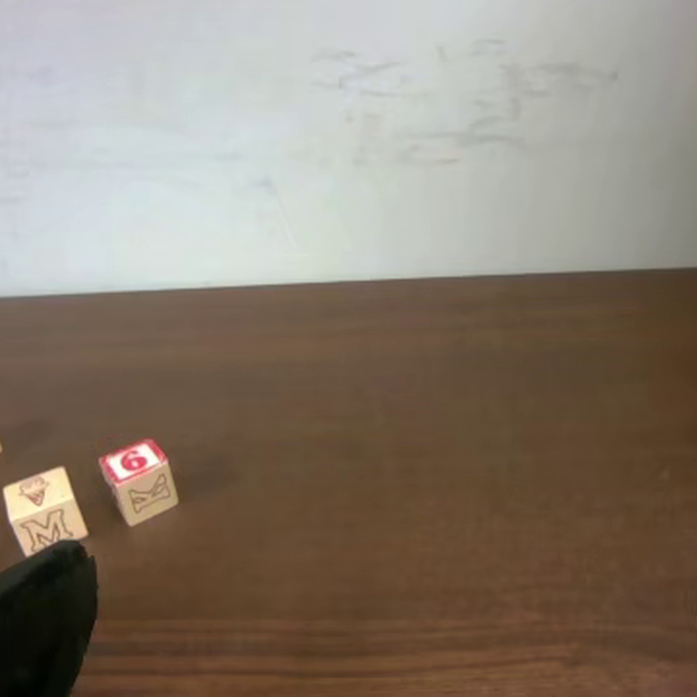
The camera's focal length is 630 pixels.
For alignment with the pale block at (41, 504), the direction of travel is left.
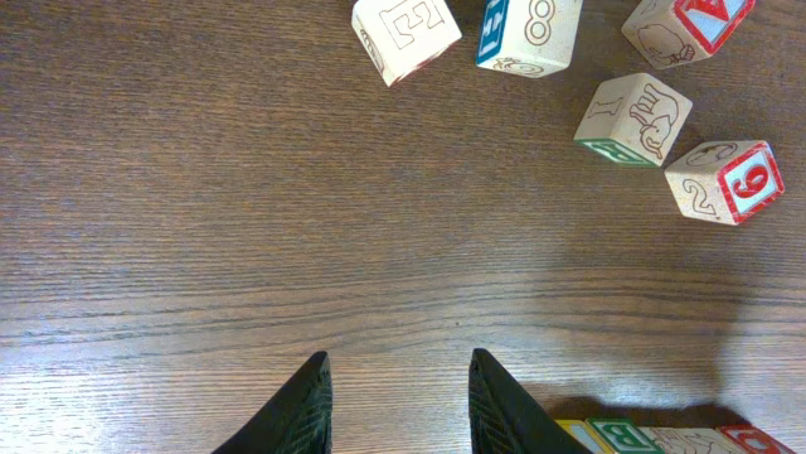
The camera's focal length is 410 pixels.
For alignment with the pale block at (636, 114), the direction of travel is right.
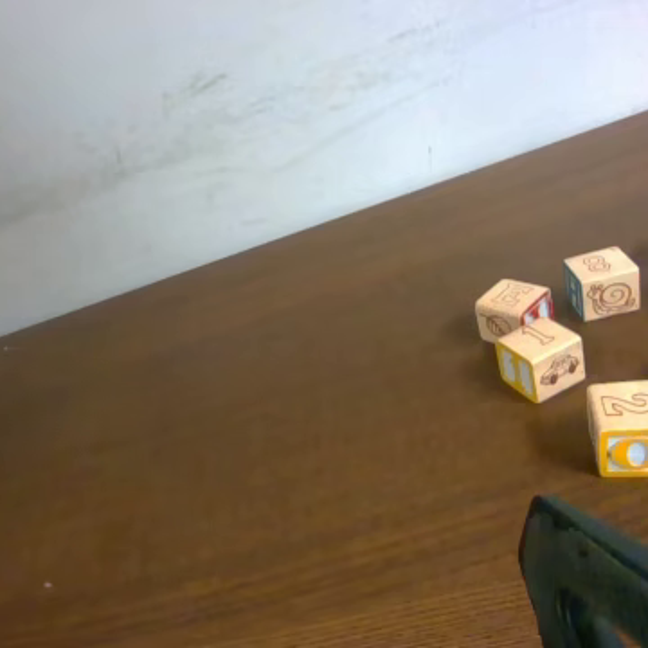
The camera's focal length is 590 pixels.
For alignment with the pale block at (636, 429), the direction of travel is right.
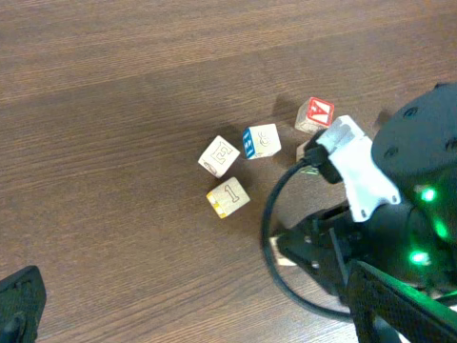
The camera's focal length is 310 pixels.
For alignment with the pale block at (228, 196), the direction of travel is right.
